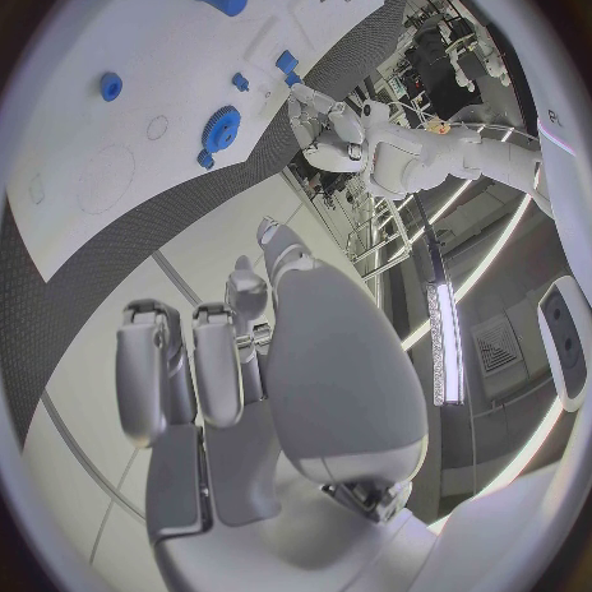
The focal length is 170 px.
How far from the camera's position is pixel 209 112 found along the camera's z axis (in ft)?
0.491

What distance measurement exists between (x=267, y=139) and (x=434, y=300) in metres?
0.725

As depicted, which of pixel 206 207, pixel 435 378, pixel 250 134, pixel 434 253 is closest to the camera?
pixel 250 134

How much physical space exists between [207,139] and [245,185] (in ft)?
1.167

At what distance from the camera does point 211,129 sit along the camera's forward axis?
164 mm

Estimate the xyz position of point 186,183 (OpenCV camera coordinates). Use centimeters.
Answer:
(-18.3, -15.3, 23.2)

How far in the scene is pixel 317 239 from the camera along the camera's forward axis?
1383 millimetres

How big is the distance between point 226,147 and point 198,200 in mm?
154

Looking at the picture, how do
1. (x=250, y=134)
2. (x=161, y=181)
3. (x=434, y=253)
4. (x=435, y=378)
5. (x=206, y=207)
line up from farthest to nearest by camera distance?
(x=434, y=253) > (x=435, y=378) > (x=206, y=207) > (x=250, y=134) > (x=161, y=181)

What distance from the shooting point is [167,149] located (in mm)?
139

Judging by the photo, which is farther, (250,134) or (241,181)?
(241,181)

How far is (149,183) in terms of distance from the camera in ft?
0.493

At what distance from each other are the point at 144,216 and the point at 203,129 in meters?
0.133

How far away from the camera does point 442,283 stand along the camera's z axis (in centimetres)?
54.6

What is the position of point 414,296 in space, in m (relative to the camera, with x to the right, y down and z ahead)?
(1.936, 0.010, 2.448)

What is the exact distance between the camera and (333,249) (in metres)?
1.370

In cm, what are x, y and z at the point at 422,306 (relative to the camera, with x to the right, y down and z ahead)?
(201.1, 13.9, 230.3)

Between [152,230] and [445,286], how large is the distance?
2.950ft

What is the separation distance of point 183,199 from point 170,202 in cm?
3.6

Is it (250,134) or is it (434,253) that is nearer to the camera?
(250,134)

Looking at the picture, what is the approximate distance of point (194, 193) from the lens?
0.917 ft

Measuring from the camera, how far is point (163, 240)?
29.5 cm
